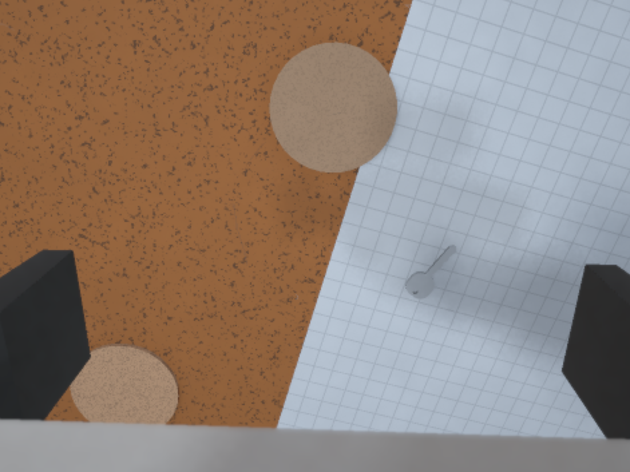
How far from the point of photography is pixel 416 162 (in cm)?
37.7

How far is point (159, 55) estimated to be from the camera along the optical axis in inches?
13.91

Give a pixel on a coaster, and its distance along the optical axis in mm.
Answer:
(333,107), 360 mm

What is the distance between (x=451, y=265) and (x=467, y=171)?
7.5cm

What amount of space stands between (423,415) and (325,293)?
14.6cm

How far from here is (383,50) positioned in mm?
351

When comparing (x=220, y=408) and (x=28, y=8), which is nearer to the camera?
(x=28, y=8)

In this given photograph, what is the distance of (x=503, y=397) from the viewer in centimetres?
44.7

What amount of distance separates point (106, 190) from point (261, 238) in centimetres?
12.0

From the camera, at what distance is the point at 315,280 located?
1.347ft

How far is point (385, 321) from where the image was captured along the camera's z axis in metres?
0.422

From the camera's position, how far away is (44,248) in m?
0.402

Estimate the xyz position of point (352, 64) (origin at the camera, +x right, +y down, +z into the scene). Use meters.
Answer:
(0.025, -0.116, 0.350)

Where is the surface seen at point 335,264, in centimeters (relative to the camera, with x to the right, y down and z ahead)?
(1.6, 2.2, 40.5)

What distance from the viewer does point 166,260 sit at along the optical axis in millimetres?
405

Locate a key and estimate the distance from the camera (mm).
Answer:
(426, 278), 405 mm

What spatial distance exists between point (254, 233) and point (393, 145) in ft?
0.405

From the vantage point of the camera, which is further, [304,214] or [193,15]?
[304,214]
